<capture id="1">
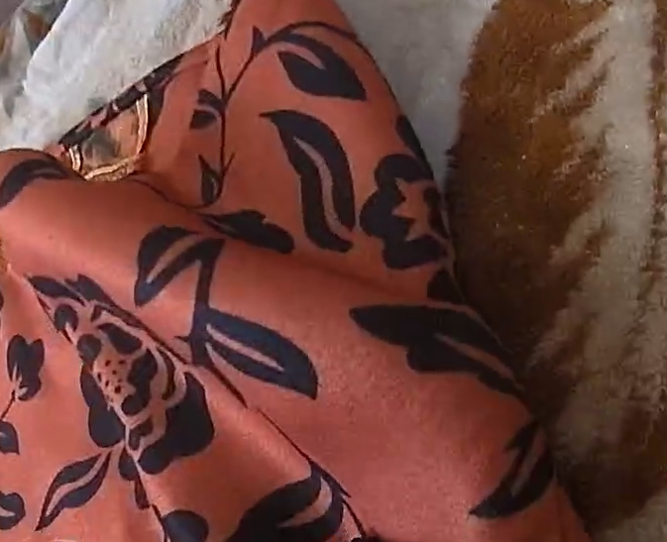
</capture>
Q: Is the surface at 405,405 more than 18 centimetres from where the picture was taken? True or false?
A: False
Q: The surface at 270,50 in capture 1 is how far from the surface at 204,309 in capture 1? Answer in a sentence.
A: Measured point to point, the surface at 204,309 in capture 1 and the surface at 270,50 in capture 1 are 7.9 centimetres apart.
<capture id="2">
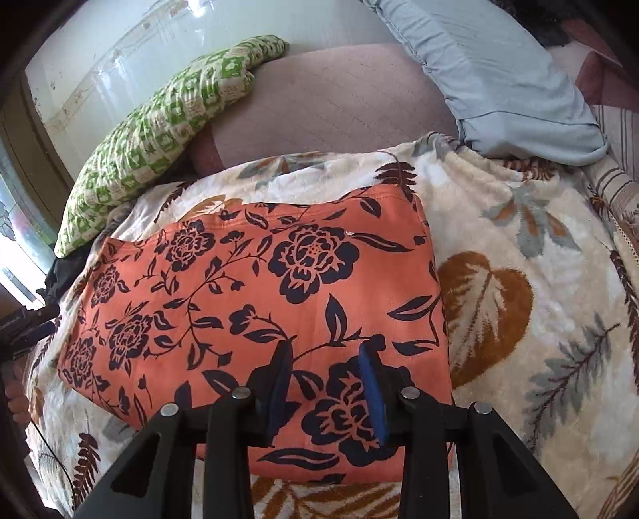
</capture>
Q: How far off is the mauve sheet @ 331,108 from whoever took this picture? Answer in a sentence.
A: The distance from the camera to the mauve sheet @ 331,108 comes out to 34.8 centimetres.
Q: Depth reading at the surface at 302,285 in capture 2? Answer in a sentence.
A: The z-distance from the camera to the surface at 302,285 in capture 2 is 18.8 centimetres.
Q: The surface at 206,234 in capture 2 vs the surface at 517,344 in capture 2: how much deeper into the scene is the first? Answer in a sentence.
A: Along the depth axis, the surface at 206,234 in capture 2 lies beyond the surface at 517,344 in capture 2 by 11.0 centimetres.
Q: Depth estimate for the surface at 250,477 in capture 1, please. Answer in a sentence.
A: From where the picture was taken, the surface at 250,477 in capture 1 is about 12.2 centimetres away.
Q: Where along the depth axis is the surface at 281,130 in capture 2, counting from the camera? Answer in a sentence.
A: The camera sees the surface at 281,130 in capture 2 at a depth of 37.6 centimetres.
